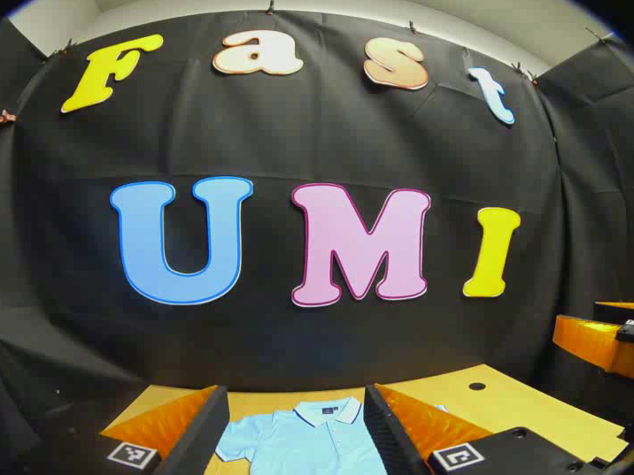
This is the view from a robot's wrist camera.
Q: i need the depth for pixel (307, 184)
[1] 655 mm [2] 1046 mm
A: 1
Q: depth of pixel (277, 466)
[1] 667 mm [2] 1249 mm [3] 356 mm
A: 3
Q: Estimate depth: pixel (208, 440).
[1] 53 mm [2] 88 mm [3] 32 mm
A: 2
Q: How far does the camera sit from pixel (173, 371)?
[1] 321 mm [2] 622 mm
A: 2
